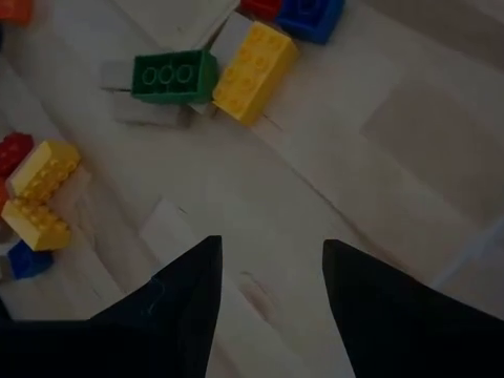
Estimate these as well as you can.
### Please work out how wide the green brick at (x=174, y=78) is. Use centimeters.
3.6 cm

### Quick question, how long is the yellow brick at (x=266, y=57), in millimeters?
63 mm

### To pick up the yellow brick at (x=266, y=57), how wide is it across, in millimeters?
36 mm

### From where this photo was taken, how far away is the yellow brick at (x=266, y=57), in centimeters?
23.1 cm

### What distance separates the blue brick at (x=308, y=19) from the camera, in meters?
0.217 m

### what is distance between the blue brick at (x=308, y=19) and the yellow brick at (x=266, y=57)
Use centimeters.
3.5 cm

